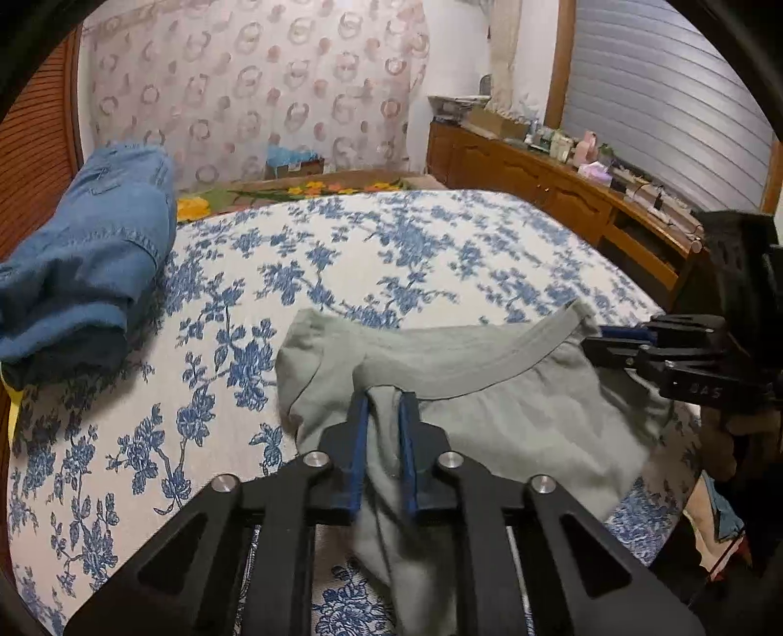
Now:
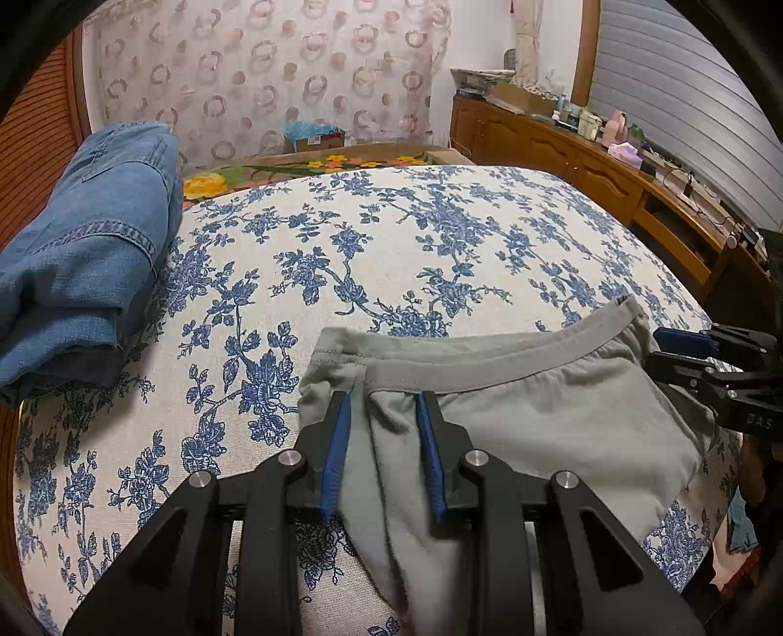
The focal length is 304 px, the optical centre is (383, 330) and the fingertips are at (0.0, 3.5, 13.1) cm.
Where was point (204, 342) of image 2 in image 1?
[198, 334]
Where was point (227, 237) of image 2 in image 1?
[217, 252]
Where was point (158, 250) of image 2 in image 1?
[161, 257]
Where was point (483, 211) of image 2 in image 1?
[440, 230]
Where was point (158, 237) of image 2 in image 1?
[161, 246]
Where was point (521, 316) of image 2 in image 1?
[466, 314]
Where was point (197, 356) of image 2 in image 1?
[192, 345]
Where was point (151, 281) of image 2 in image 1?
[152, 285]
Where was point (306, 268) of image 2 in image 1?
[284, 277]
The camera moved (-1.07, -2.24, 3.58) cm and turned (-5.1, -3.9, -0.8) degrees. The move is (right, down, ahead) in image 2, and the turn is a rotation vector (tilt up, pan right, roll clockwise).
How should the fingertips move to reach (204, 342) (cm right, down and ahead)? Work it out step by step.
Match in image 1: (198, 334)
Lens distortion: noticeable, but triangulation still works here
Corrected for the turn = (198, 334) rotated by (5.1, 3.9, 0.8) degrees = (225, 305)
Disparity in y = 305 - 342 = -37 px
Pixels from centre = 305 - 330 = -25 px
Depth = (focal length · move down - pixels from centre · move ahead) / disparity = (304 · (-2.24) - (-25) · 3.58) / (-37) = (-680.96 - (-89.5)) / (-37) = -591.46 / (-37) = 16.0 cm
Right of the camera ≈ -10.7 cm
Down from the camera ≈ 0.7 cm
From the fingertips = (right, down, depth) - fingertips = (-10.7, 0.7, 16.0) - (0.0, 3.5, 13.1) = (-10.7, -2.8, 2.9) cm
Is that point where the fingertips would close? no
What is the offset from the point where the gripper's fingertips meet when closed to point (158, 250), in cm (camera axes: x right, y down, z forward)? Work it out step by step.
Match in image 1: (161, 257)
Lens distortion: too large to triangulate
Depth by eye ≈ 14.8 cm
Right of the camera ≈ -14.2 cm
Down from the camera ≈ -5.1 cm
From the fingertips = (right, down, depth) - fingertips = (-14.2, -5.1, 14.8) - (0.0, 3.5, 13.1) = (-14.2, -8.6, 1.7) cm
Is that point where the fingertips would close? no
